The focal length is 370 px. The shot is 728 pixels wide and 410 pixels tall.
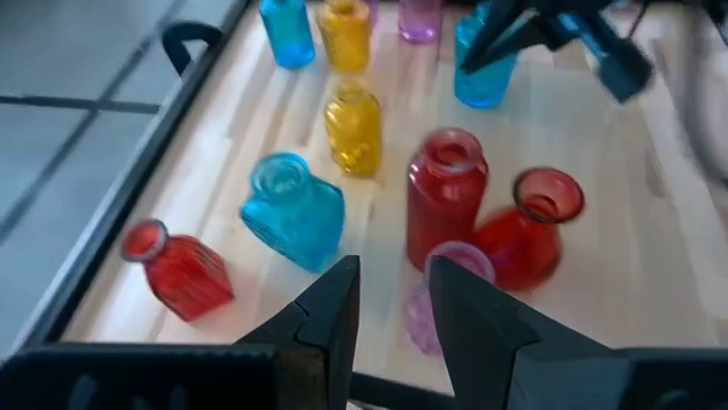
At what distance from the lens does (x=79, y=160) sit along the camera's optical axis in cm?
168.1

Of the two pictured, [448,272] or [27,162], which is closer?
[448,272]

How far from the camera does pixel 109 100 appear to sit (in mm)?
1903

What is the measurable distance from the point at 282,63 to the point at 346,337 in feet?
1.780

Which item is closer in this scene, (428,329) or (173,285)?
(428,329)

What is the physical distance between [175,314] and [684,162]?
22.26 inches

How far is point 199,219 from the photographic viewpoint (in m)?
0.416

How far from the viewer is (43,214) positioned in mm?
1525

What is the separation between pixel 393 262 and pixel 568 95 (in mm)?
276

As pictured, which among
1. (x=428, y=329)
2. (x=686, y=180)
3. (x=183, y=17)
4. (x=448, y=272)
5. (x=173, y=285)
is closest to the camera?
(x=448, y=272)

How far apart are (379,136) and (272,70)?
0.817 feet

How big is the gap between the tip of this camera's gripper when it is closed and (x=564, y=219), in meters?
0.150

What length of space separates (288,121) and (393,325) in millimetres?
300

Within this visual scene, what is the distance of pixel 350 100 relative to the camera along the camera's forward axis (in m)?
0.365

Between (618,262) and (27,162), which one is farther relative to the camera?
(27,162)

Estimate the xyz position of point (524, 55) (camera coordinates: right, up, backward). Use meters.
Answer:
(0.221, 0.213, -0.510)

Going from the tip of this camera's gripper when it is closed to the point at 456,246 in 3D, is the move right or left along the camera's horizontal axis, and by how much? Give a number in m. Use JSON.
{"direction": "right", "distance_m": 0.040}

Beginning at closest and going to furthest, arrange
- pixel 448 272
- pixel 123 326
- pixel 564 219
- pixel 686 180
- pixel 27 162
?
pixel 448 272
pixel 564 219
pixel 123 326
pixel 686 180
pixel 27 162

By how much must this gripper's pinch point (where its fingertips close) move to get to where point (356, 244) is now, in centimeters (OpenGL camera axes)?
(-2.0, -1.8, -27.5)

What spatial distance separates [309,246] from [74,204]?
5.613 feet

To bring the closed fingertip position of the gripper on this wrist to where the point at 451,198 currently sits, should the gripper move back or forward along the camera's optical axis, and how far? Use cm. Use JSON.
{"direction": "forward", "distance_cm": 11.0}

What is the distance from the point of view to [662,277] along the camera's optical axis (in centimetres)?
34.1

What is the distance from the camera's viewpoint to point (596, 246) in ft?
1.033

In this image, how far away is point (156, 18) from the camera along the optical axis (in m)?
2.319

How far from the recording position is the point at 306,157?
454mm

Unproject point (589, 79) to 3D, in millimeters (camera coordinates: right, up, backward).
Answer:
(261, 151, -426)

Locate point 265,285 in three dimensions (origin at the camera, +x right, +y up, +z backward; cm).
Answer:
(-10.1, -7.7, -36.7)
